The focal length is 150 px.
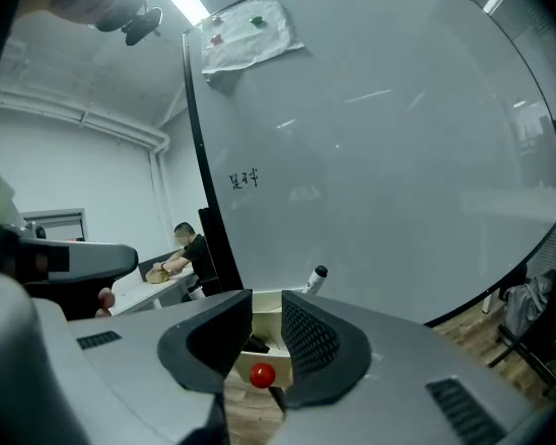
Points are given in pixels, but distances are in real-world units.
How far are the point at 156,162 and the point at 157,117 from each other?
29.92 inches

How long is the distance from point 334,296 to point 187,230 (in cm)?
150.1

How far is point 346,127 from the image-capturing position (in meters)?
0.188

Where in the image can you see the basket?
(265,329)

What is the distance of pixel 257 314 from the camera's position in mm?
190

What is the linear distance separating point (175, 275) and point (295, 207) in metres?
1.882

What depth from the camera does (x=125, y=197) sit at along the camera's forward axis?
1.438 metres

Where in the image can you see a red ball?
[261,375]

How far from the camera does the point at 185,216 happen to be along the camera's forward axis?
208.1 cm

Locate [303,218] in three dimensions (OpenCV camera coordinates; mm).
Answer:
(37, -6, 218)

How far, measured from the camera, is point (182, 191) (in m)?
2.053

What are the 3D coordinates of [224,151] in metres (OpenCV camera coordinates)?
(-0.086, -0.117, 0.228)

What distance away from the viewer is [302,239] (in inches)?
8.75

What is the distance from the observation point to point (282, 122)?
8.01 inches

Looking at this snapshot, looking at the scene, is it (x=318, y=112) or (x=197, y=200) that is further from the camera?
(x=197, y=200)

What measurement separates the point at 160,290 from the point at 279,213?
1.567 m

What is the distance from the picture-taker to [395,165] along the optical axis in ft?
0.597

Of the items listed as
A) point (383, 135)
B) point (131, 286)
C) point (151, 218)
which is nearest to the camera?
point (383, 135)

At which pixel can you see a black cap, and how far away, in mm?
(321,271), 173 mm

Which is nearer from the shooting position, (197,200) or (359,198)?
(359,198)
